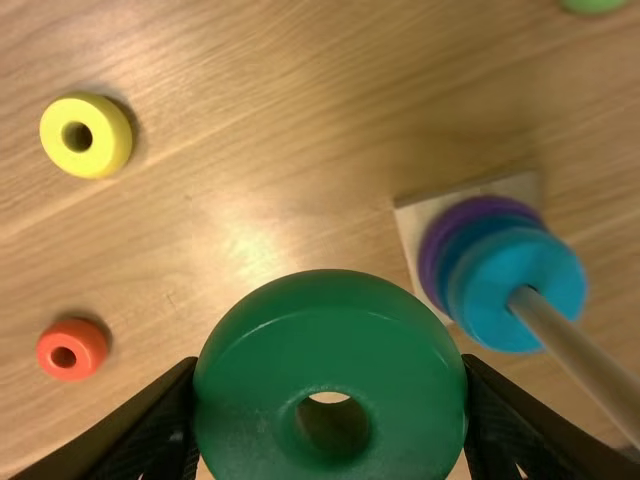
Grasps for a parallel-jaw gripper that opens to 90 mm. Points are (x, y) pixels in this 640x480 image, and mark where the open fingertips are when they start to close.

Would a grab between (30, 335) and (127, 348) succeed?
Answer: Yes

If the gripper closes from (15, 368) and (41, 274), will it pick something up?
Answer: No

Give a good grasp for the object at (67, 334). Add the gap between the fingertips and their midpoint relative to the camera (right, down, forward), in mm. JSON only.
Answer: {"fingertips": [[41, 312], [115, 372]], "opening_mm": 65, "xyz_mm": [-173, 75, 275]}

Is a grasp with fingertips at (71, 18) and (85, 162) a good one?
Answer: No

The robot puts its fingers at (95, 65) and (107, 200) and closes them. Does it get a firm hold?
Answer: Yes

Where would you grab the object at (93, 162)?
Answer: [[80, 74], [109, 192]]

